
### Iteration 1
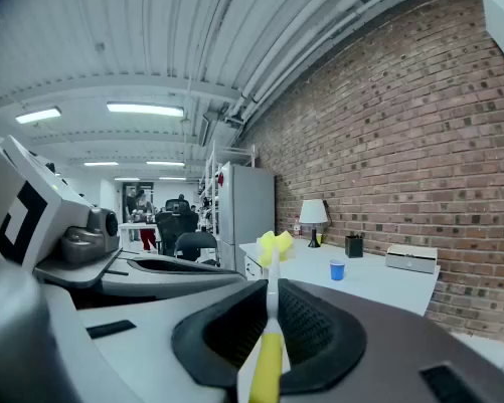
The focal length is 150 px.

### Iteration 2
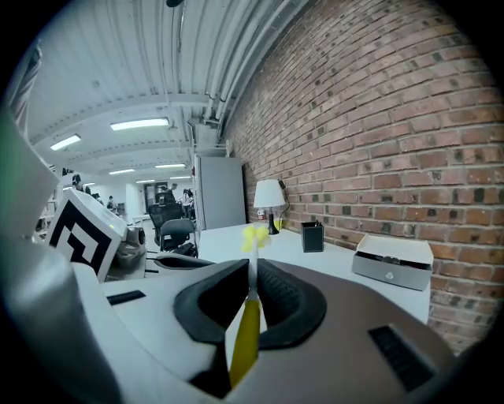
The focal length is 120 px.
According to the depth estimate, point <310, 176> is 0.63 metres from the camera.
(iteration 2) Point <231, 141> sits 1.97 metres from the camera.
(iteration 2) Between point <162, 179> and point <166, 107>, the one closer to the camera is point <166, 107>.
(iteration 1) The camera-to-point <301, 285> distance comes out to 0.09 metres.
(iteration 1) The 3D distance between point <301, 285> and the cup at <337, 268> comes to 0.57 metres.
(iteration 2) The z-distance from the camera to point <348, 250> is 0.42 metres.
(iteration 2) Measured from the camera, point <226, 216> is 1.33 metres away.
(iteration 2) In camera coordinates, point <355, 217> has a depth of 0.42 metres.
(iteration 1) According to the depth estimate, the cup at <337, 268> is 0.52 metres from the camera.
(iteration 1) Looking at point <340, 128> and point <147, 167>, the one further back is point <147, 167>.
